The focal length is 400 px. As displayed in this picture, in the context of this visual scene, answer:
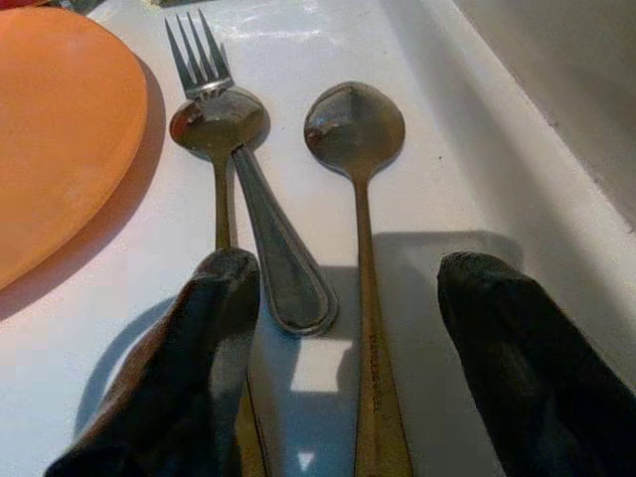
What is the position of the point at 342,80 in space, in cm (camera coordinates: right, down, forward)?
(1.3, -7.8, 20.2)

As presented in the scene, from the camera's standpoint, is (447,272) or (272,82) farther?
(272,82)

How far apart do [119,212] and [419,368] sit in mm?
124

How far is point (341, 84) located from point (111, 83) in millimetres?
112

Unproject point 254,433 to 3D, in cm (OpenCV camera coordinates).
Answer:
(-1.6, 5.1, 10.3)

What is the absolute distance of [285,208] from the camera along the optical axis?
15.2cm

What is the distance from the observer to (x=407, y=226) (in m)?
0.142

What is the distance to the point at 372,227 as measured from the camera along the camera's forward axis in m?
0.143

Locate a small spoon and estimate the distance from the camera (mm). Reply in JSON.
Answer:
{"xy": [217, 123], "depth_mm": 183}

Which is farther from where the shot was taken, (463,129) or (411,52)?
(411,52)

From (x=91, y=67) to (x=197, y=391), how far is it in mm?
208

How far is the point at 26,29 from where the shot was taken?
0.233 metres

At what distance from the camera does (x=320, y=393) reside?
4.29 inches

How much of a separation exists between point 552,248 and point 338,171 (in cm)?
8.3

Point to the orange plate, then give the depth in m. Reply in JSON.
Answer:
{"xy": [60, 130], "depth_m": 0.188}

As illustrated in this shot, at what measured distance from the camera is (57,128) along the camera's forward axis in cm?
19.0

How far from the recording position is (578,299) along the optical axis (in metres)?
0.099

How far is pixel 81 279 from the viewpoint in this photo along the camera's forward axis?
0.456ft
